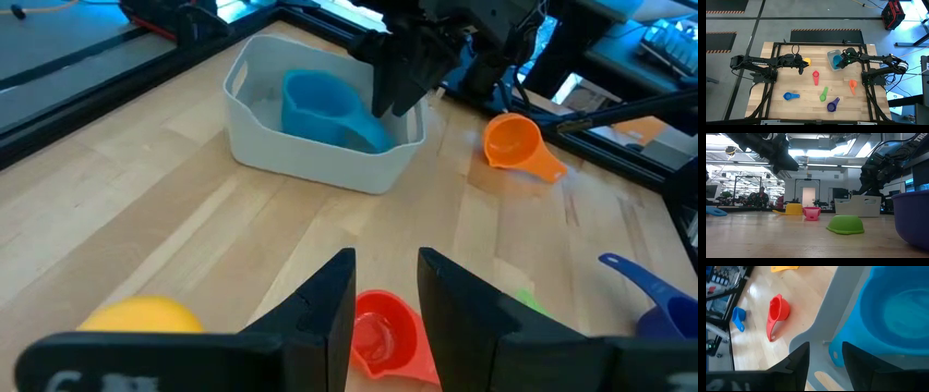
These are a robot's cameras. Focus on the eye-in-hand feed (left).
Seen from the hand camera, aiming at the teal measuring cup at (320,104) calls for a shift up.
To line up with the teal measuring cup at (320,104), the gripper must shift left.
The gripper's remaining advance to be level with the teal measuring cup at (320,104) is 32 centimeters.
